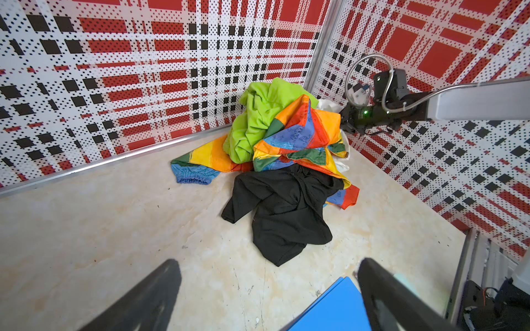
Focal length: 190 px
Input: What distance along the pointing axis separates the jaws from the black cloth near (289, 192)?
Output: ~28.8 centimeters
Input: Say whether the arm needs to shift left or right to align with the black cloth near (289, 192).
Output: right
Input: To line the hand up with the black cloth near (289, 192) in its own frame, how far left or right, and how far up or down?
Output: right: 5.6 centimeters, down: 15.6 centimeters
